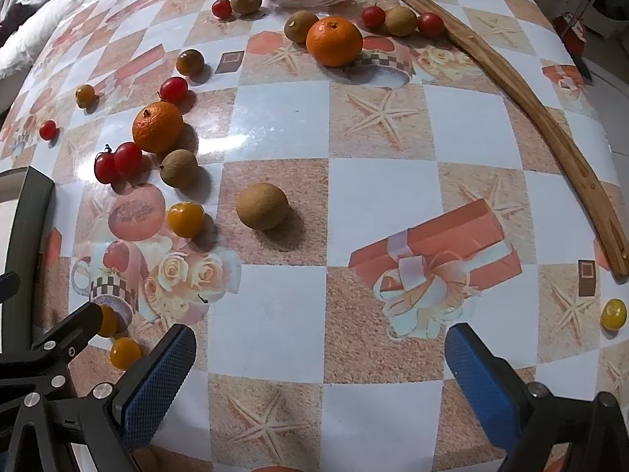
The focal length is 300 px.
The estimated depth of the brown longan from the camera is 6 inches.
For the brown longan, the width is 1 inch.
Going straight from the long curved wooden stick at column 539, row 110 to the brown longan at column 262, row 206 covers 8 inches.
